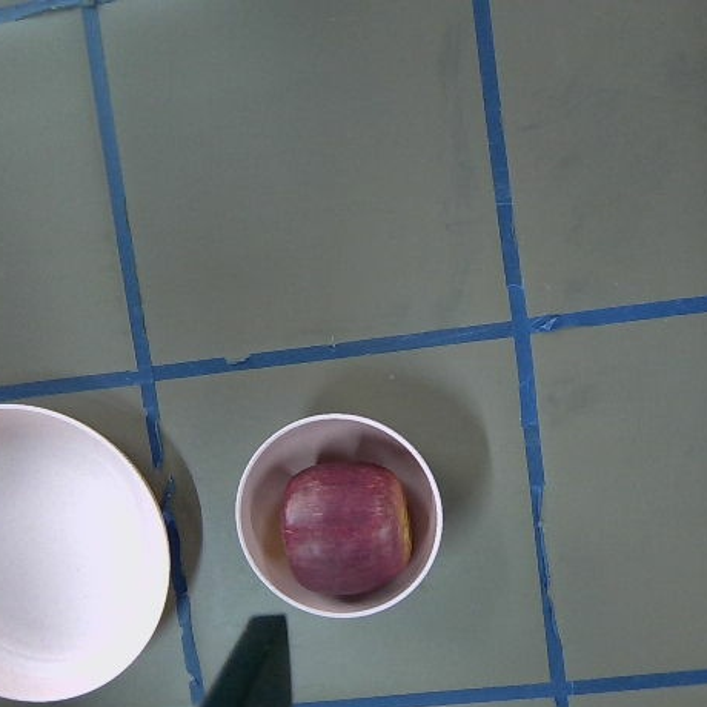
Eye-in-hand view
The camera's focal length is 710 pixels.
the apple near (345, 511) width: 7.3 centimetres.
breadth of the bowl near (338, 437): 12.0 centimetres.
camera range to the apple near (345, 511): 40.5 centimetres.
